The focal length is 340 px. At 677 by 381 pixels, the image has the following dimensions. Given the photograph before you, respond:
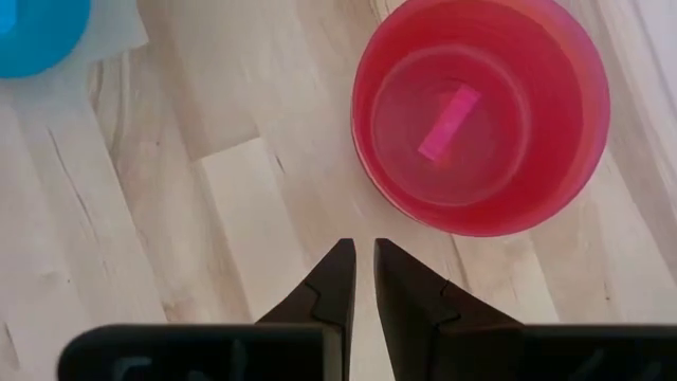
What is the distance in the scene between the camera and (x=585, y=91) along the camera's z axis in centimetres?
17.0

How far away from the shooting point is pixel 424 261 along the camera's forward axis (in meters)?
0.213

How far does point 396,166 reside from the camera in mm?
204

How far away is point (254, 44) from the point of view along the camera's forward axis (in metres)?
0.213

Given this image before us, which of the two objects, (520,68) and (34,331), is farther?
(34,331)

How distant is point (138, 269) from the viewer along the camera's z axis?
209mm

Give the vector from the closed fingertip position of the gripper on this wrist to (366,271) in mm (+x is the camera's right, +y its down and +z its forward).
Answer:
(8, 30, 103)

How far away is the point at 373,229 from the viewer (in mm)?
212

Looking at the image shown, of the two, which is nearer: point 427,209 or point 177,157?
point 427,209

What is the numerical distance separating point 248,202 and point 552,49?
0.186 metres

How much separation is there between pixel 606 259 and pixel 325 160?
0.620 feet

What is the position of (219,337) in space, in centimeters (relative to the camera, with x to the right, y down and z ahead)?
(-1.2, 1.5, 3.5)

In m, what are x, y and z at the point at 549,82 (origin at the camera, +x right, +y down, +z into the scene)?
(0.113, -0.059, 0.181)

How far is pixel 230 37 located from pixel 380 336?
8.16 inches

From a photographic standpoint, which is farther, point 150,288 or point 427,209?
point 150,288

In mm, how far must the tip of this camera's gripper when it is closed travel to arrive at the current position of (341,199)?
104

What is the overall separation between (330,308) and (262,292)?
159mm

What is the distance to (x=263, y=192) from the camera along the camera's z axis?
211 millimetres

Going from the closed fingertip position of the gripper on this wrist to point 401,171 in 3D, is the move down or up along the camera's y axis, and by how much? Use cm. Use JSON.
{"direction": "up", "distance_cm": 3.1}

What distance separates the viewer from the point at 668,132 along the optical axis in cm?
21.7

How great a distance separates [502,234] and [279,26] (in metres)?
0.176

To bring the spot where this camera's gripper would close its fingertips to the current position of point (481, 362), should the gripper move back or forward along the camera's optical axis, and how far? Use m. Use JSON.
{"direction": "back", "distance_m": 0.063}

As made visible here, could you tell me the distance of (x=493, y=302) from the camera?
0.213 m

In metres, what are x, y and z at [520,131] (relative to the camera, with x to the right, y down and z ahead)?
(0.108, -0.036, 0.200)

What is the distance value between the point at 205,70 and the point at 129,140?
0.209 feet
